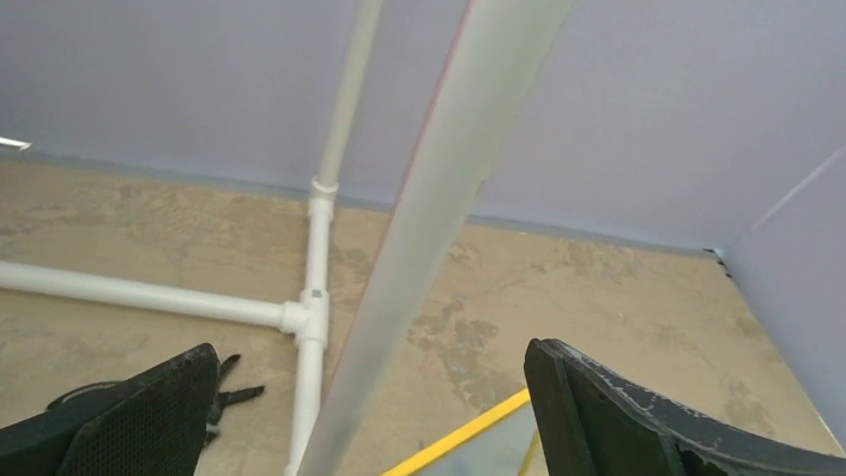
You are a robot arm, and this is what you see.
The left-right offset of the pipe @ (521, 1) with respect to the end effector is 1.4 in to the right.
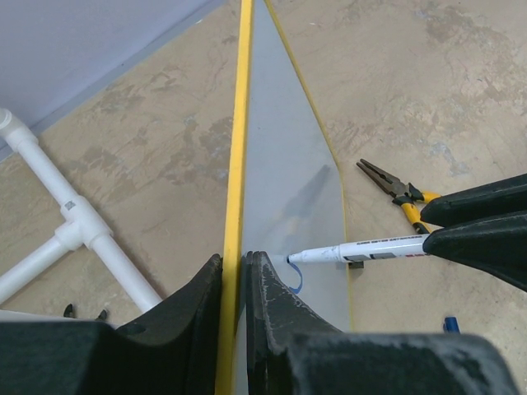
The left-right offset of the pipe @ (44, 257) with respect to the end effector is 9.6 in to the left.
